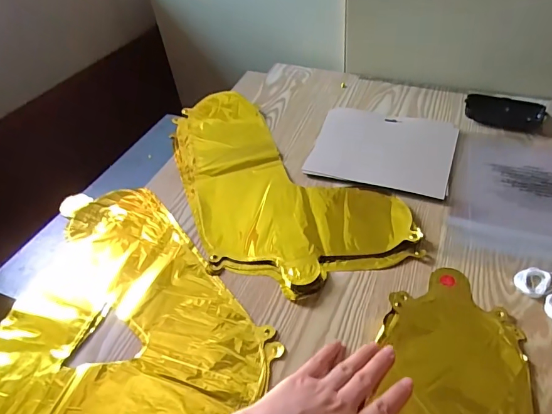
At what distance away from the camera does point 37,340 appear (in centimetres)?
42.8

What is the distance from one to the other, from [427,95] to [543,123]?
0.615 ft

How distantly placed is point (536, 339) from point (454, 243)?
5.07 inches

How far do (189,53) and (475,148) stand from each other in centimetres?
74.0

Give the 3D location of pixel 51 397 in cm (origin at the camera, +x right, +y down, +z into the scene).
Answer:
(-20.7, 17.6, 38.4)

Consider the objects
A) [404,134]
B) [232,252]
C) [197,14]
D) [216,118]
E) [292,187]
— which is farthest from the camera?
[197,14]

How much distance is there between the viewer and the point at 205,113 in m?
0.71

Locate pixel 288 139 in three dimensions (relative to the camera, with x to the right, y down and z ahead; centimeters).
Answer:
(2.1, -10.7, 65.0)

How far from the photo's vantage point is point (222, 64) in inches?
40.46

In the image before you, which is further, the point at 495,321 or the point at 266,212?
the point at 266,212

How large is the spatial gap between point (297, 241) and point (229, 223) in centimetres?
9.7

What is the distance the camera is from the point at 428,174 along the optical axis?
21.98 inches

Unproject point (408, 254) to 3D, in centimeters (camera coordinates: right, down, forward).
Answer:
(15.1, 5.5, 46.4)

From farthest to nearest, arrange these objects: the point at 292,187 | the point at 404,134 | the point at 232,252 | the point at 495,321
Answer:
the point at 404,134, the point at 292,187, the point at 232,252, the point at 495,321

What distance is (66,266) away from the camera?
504mm

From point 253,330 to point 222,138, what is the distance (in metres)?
0.34

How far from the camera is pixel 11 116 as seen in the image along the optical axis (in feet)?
2.93

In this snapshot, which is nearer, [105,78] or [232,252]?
[232,252]

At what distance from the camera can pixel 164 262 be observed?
0.49m

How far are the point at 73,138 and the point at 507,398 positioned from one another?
1006 mm

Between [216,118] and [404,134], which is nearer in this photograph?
[404,134]

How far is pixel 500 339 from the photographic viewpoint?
378mm

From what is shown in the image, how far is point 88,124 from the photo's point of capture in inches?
40.24
